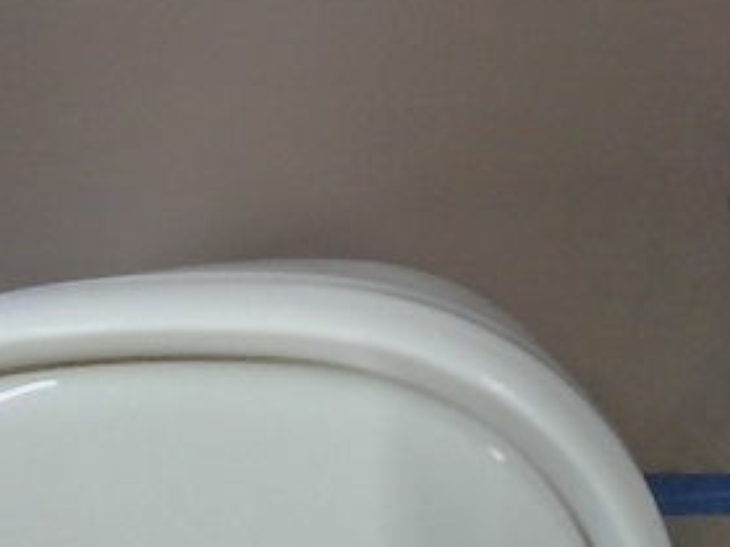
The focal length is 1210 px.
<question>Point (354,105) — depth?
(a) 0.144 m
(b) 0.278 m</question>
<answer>b</answer>
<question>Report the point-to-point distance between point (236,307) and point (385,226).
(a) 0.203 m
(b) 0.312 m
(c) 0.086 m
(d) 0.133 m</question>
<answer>d</answer>
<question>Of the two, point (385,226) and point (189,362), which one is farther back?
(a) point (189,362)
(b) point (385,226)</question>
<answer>b</answer>
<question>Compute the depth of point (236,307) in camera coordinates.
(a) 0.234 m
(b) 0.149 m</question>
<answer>b</answer>
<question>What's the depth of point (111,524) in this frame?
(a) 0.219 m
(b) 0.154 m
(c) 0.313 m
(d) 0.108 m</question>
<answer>b</answer>
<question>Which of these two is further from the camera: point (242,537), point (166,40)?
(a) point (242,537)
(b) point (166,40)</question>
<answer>b</answer>
